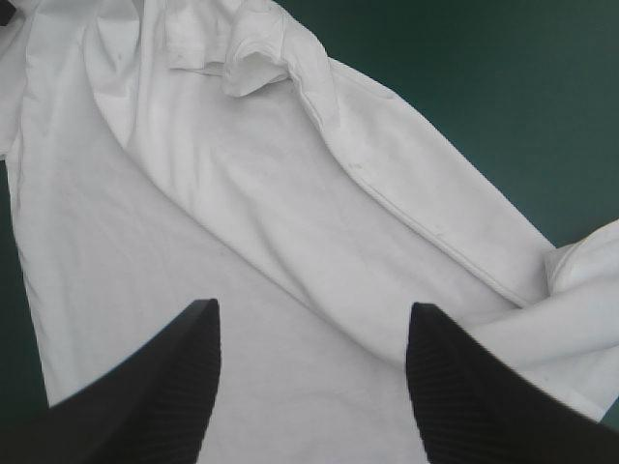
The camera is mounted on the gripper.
Distance from the fingertips to the T-shirt located at (243, 243): 0.236 m.
